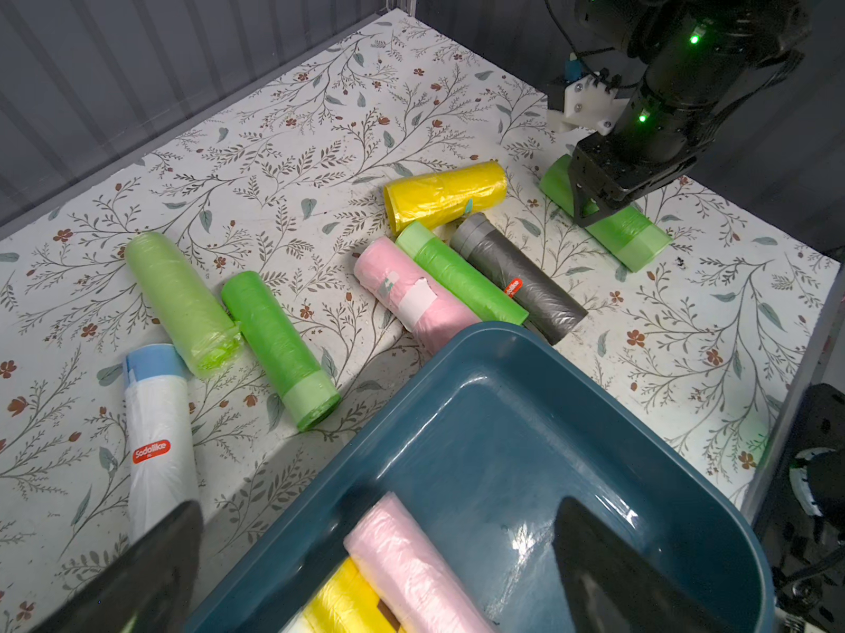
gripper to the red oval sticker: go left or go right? left
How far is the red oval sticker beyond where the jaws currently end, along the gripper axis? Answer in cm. 13.3 centimetres
